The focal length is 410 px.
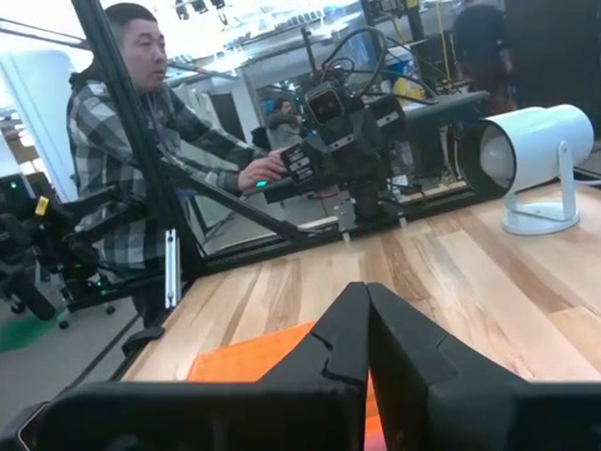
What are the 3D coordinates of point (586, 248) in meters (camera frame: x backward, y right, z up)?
(-0.467, 0.346, -0.028)

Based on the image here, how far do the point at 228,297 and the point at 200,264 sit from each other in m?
0.170

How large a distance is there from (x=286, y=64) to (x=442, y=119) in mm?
3474

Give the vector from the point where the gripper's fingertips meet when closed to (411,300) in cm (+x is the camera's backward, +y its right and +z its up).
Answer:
(-37.5, 11.6, -7.0)

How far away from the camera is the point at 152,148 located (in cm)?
74.3

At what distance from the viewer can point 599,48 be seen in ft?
11.056

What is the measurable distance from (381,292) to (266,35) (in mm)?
4618

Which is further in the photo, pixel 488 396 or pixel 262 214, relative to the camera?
pixel 262 214

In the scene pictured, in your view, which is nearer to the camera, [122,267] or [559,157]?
[559,157]

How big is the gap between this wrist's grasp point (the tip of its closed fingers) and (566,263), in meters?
0.448

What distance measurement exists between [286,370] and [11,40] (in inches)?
180.56

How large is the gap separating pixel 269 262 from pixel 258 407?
2.426 ft

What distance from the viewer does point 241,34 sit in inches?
169.75

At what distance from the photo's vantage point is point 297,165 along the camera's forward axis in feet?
1.985

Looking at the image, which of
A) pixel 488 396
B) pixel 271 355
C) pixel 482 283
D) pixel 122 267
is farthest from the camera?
pixel 122 267

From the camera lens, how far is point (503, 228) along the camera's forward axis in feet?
1.929

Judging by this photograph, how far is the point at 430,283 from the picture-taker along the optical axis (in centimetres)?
50.8

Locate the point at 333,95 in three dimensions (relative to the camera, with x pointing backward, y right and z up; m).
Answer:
(-0.581, 0.048, 0.184)

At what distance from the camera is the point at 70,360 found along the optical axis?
8.948ft

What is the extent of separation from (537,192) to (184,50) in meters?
4.583

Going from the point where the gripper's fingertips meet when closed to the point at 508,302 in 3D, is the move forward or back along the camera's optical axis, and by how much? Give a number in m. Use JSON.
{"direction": "forward", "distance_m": 0.307}

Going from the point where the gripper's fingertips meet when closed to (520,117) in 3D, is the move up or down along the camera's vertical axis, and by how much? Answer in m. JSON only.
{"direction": "up", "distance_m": 0.160}

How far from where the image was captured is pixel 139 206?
32.78 inches

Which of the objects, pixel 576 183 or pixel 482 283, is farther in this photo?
pixel 576 183

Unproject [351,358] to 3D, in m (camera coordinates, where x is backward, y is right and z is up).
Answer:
(-0.065, 0.008, -0.022)

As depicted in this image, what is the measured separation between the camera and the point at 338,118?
588 millimetres

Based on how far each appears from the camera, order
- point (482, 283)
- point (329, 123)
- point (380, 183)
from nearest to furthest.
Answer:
point (482, 283)
point (329, 123)
point (380, 183)
